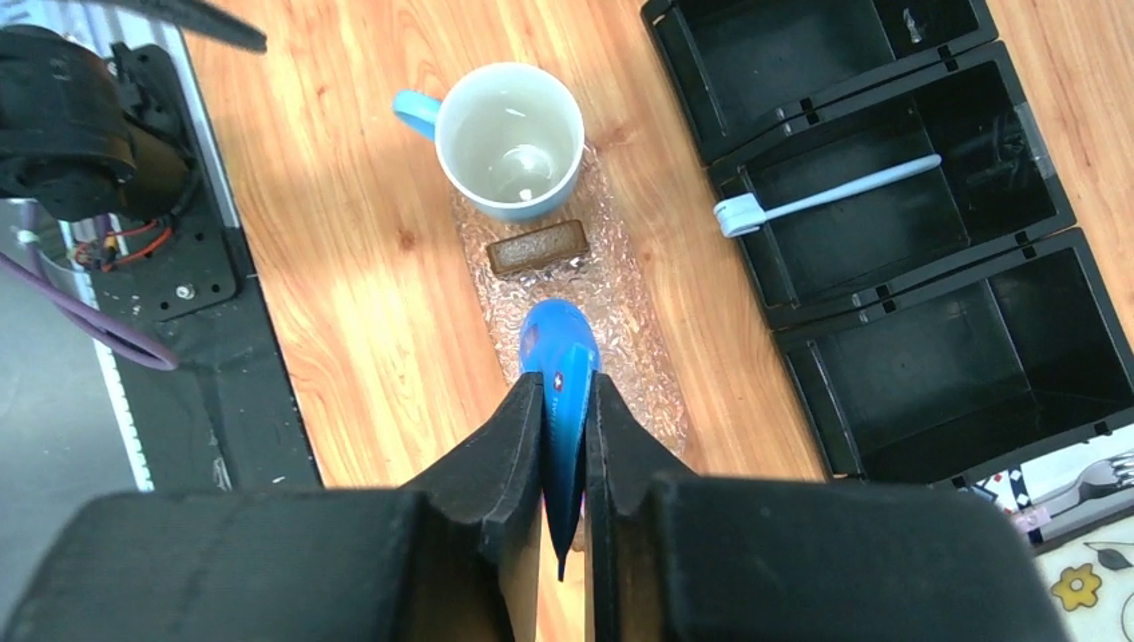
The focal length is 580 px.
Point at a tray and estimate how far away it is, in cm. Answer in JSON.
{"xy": [962, 377], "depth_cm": 41.4}
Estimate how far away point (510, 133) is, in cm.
38.8
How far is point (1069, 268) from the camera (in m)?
0.345
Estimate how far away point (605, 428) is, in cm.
10.2
